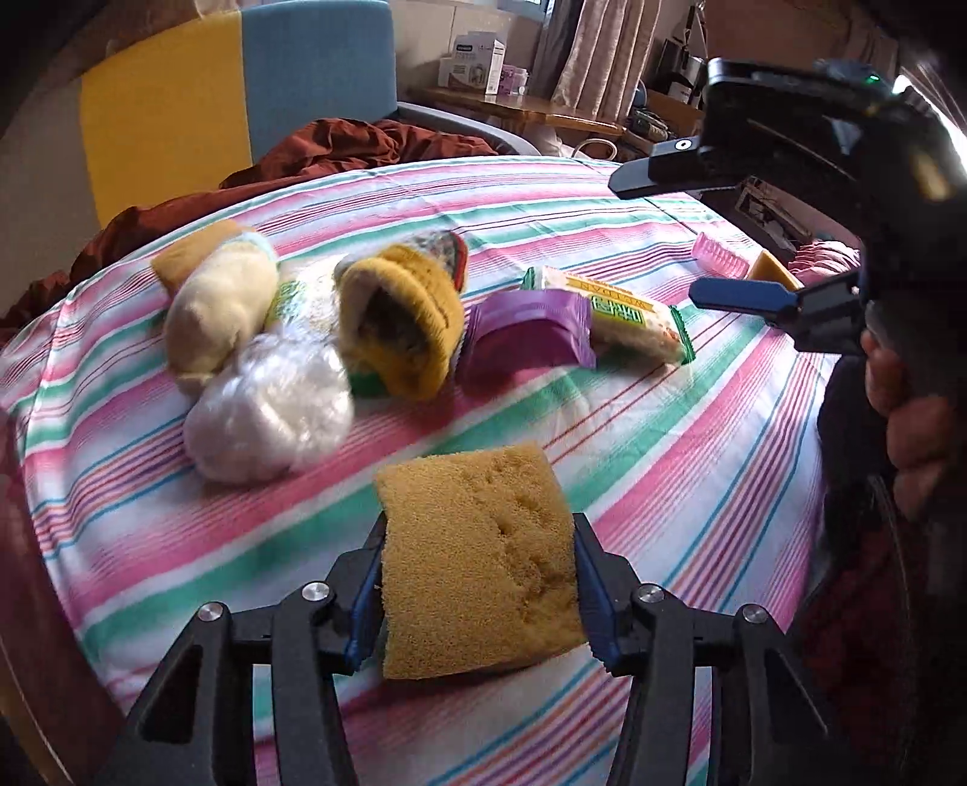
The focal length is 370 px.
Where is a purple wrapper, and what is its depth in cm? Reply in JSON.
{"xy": [518, 328], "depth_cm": 15.2}
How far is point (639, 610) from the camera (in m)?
0.067
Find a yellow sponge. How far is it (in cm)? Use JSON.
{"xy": [478, 552], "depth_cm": 8.7}
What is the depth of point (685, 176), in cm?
9.0
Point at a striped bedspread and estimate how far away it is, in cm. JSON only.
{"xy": [693, 468], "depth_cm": 16.3}
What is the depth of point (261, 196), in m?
0.275
